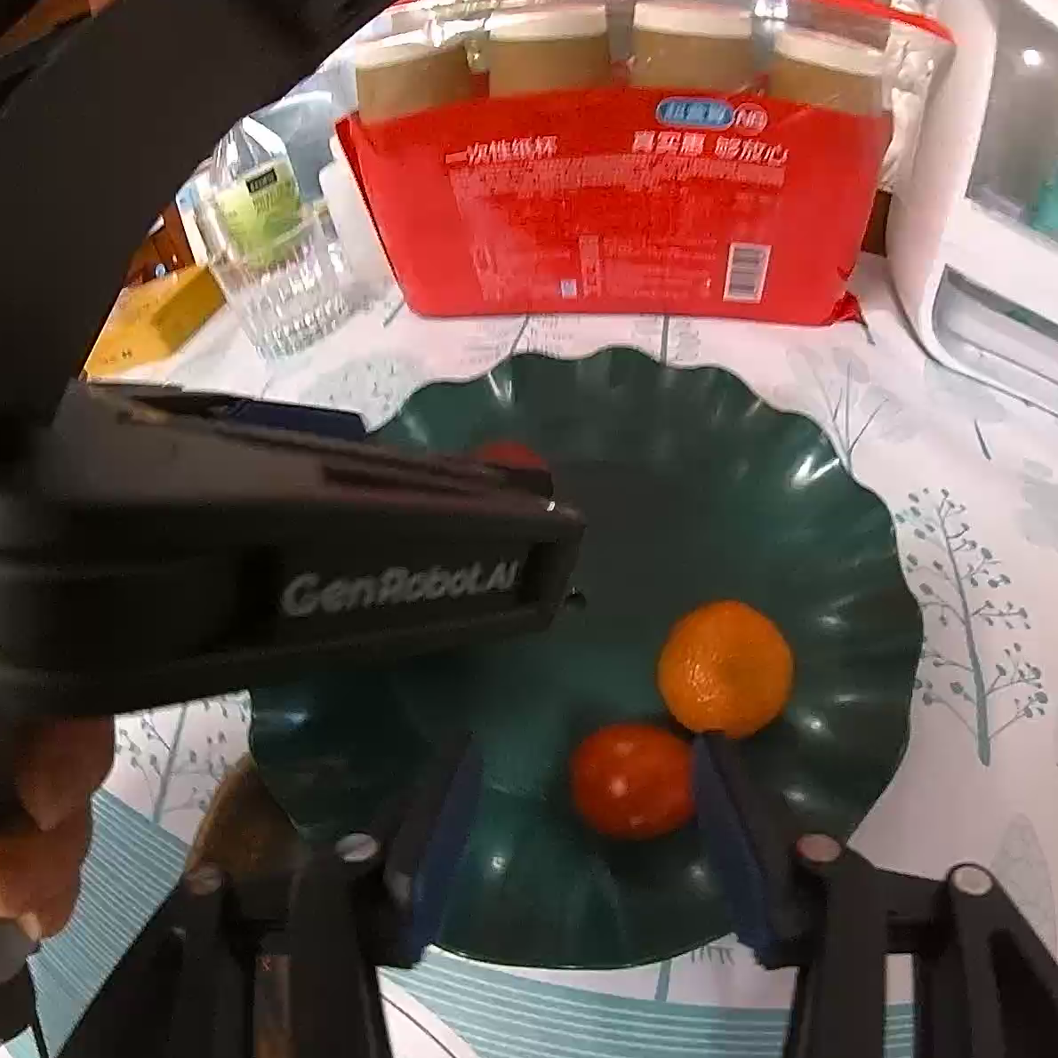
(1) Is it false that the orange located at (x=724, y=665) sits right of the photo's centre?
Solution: no
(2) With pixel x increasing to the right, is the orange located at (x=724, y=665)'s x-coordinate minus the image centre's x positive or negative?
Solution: positive
